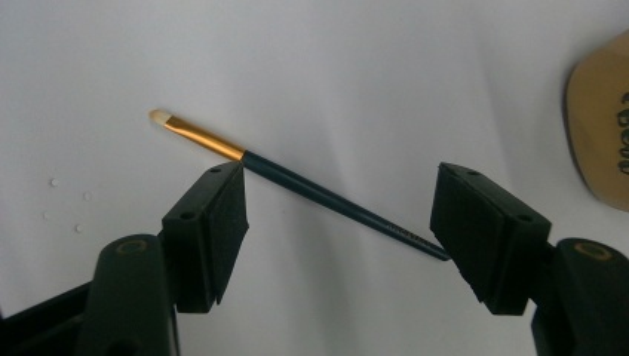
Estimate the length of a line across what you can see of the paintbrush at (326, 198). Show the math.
Actual span ≈ 15.0 cm
Edge pixels: (153, 111), (447, 259)
Span in the image = √((447 − 153)² + (259 − 111)²) = 329 px
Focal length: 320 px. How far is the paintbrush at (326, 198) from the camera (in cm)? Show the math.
Depth = focal length × actual span / span in the image = 320 × 15.0 / 329 = 14.6 cm
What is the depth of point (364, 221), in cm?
14.8
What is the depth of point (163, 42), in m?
0.137
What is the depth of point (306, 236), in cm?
15.0
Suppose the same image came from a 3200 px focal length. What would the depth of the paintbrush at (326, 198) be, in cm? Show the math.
Depth = focal length × actual span / span in the image = 3200 × 15.0 / 329 = 145.9 cm
